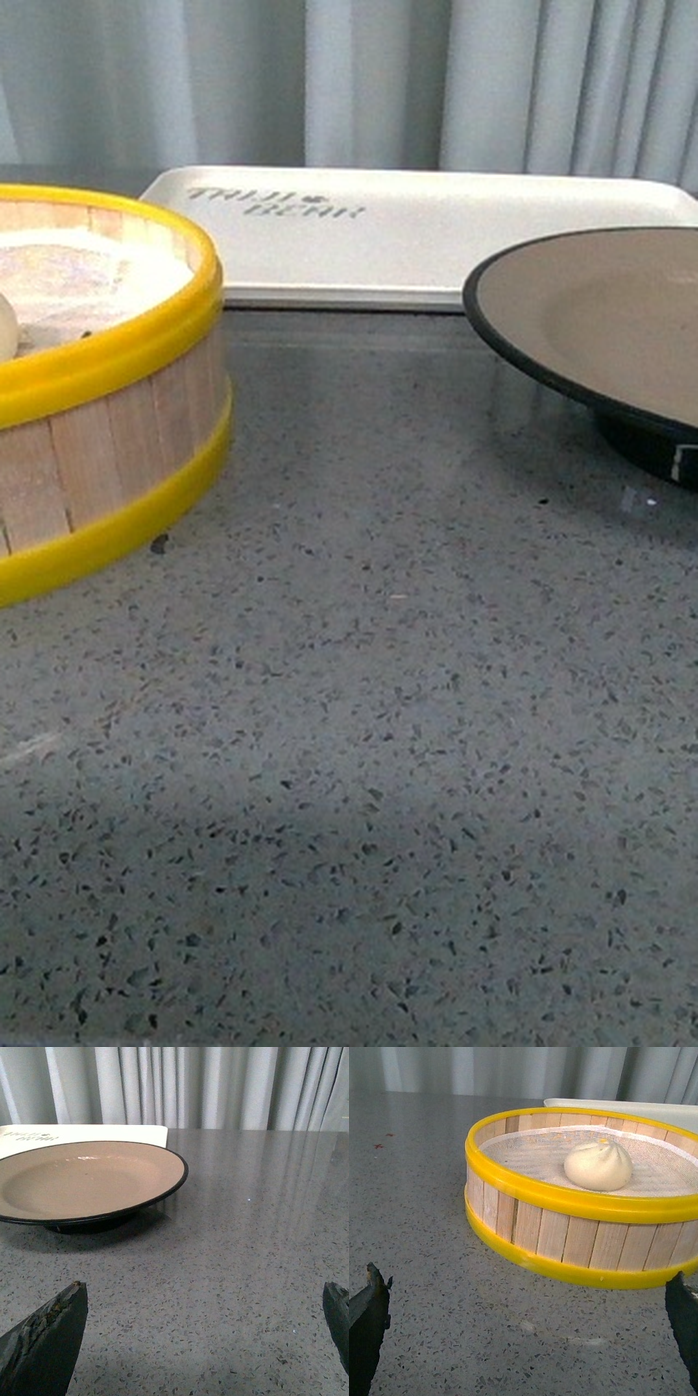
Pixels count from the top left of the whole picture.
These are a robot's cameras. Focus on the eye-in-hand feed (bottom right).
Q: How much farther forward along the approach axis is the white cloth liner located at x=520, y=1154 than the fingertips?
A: about 25.7 centimetres
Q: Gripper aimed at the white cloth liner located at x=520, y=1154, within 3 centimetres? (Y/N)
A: N
